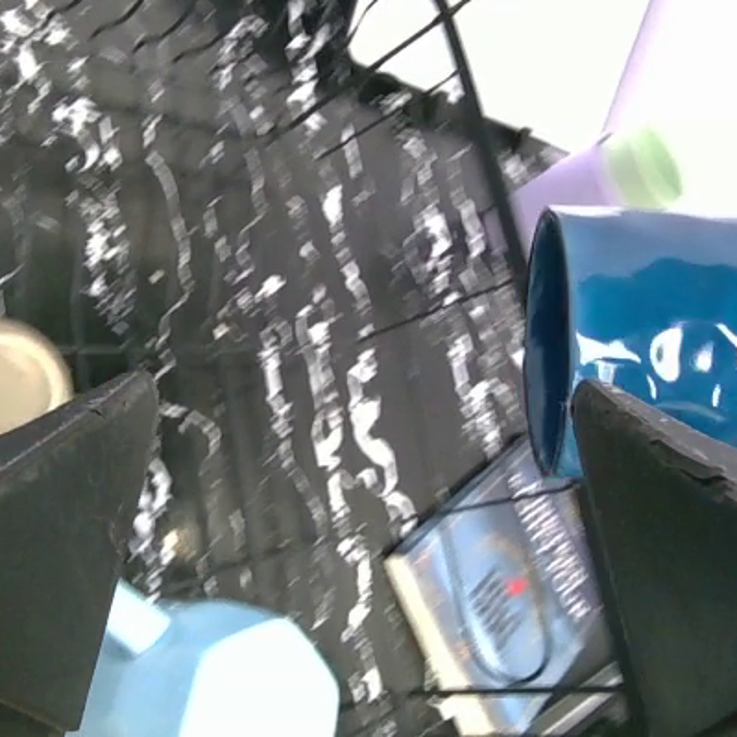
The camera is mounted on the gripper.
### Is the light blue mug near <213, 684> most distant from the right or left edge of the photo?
Right

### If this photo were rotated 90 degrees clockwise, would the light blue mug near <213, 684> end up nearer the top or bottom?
Top

